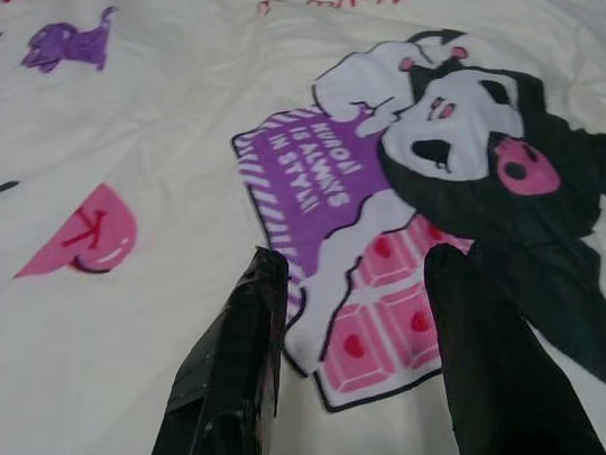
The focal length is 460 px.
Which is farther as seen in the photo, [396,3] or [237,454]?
[396,3]

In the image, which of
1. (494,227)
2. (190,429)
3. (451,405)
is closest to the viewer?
(190,429)

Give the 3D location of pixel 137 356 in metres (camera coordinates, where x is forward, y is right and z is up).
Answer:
(0.221, -0.079, -0.062)

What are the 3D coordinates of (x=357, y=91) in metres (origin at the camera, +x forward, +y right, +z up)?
(0.297, 0.035, 0.088)

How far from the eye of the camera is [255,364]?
0.072 meters

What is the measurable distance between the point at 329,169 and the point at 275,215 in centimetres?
4.0

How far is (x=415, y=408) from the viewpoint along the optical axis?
17.9 cm

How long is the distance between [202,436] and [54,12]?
56.9 cm

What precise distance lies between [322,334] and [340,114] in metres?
0.144

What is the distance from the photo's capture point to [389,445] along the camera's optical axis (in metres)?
0.174

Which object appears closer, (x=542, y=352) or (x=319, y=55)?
(x=542, y=352)

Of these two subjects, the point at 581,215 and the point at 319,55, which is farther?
the point at 319,55

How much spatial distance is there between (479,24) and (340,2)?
12.0 cm

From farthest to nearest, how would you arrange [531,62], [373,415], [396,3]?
[396,3], [531,62], [373,415]

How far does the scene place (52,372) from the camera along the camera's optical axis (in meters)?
0.220

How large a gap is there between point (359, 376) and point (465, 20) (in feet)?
0.916

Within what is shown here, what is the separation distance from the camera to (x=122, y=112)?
1.115ft

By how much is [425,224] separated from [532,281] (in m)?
0.054

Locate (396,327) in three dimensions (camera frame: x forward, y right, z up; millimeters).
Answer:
(196, 40, -42)

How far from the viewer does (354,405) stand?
0.604 ft

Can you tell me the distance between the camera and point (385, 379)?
0.187 metres

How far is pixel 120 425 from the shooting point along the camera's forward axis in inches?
7.92

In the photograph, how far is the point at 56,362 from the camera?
0.734ft
